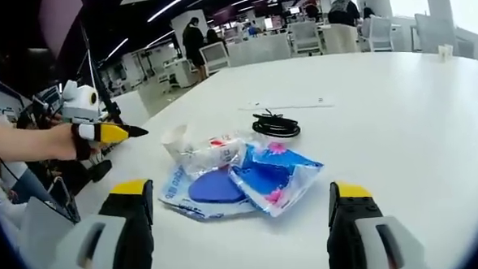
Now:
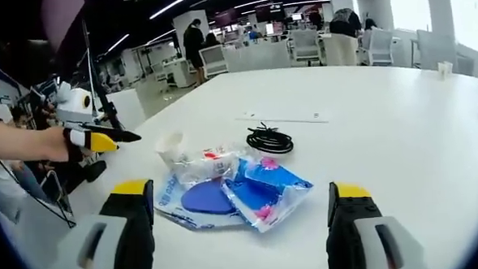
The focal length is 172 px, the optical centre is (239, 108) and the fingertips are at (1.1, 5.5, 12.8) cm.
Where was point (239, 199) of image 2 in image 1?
[247, 185]
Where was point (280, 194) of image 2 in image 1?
[290, 175]
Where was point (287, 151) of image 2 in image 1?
[294, 135]
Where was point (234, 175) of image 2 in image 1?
[242, 162]
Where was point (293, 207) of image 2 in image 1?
[304, 189]
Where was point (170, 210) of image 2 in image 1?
[177, 201]
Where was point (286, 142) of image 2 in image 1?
[293, 127]
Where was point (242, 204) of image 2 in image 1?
[251, 190]
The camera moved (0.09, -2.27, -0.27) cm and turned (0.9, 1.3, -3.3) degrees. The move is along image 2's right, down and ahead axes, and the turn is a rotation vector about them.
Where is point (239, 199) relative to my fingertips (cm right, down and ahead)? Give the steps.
Same point in image 1: (247, 185)
Lens distortion: too large to triangulate
Depth by eye ≈ 24.6 cm
Right of the camera ≈ 0.0 cm
Down from the camera ≈ 14.5 cm
From the fingertips = (right, down, depth) - fingertips = (0.0, 14.5, 24.6) - (1.1, 5.5, 12.8) = (-1.1, 9.0, 11.8) cm
Would closing now pinch that exact spot? no
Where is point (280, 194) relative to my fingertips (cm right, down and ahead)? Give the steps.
Same point in image 1: (290, 175)
Lens distortion: too large to triangulate
Depth by eye ≈ 19.6 cm
Right of the camera ≈ 5.3 cm
Down from the camera ≈ 11.1 cm
From the fingertips = (right, down, depth) - fingertips = (5.3, 11.1, 19.6) - (1.1, 5.5, 12.8) = (4.2, 5.6, 6.8) cm
Would closing now pinch that exact spot? no
